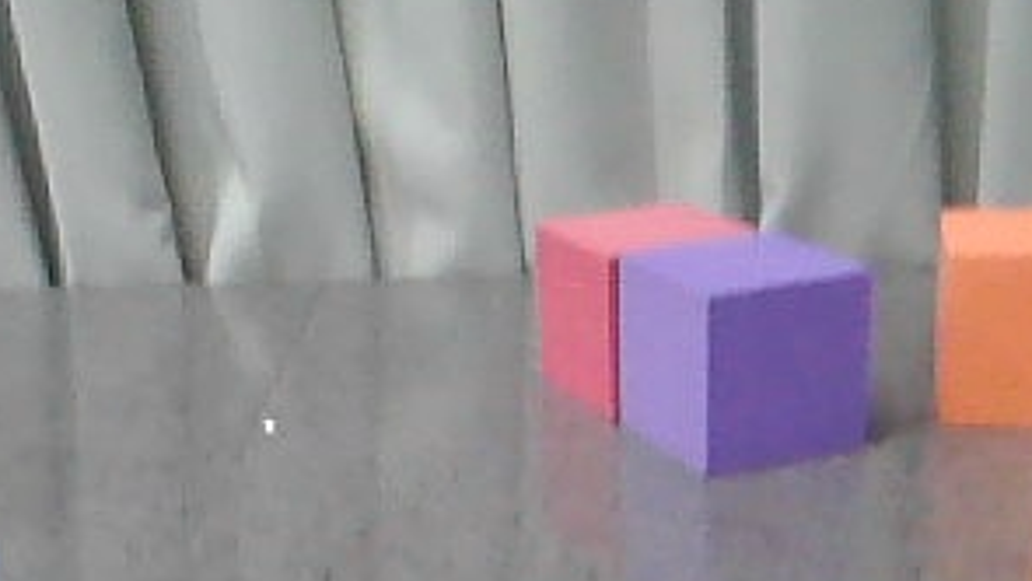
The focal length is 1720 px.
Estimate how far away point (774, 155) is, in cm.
76.8
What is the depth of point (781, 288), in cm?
52.9
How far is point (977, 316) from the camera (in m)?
0.561
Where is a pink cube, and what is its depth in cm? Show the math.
Pixel: (578, 246)
Opposite edges: (542, 373), (661, 205)
Size in the image = √((661 − 542)² + (373 − 205)²) = 206 px
Actual size ≈ 7.5 cm
Depth = focal length × actual size ÷ size in the image = 1720 × 7.5 ÷ 206 = 62.6 cm
